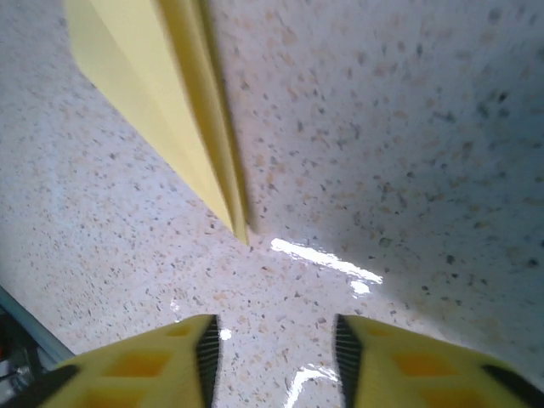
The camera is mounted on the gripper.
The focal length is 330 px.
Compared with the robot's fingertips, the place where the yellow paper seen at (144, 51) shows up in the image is higher.
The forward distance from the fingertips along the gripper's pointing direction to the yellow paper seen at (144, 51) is 3 in.
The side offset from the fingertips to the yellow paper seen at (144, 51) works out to 2 in to the left.
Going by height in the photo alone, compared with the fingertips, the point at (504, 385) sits lower.
